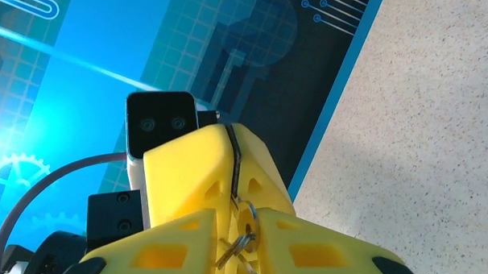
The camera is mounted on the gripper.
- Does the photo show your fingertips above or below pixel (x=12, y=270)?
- Above.
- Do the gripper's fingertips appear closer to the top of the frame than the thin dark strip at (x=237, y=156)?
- No.
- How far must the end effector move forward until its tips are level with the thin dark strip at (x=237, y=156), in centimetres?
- 1.1 cm.
